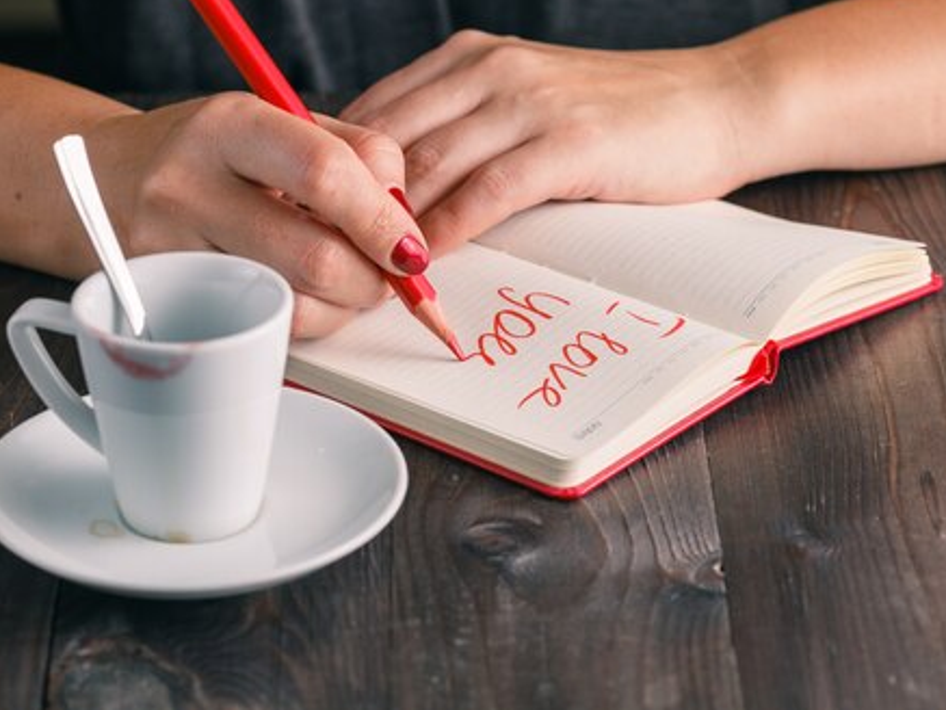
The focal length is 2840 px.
The estimated depth of the open notebook from the camera is 85 centimeters.
The white cup lies at roughly 72 centimeters from the camera.
The white saucer lies at roughly 75 centimeters from the camera.
The photo places the point at (353,436) at a depth of 79 centimeters.
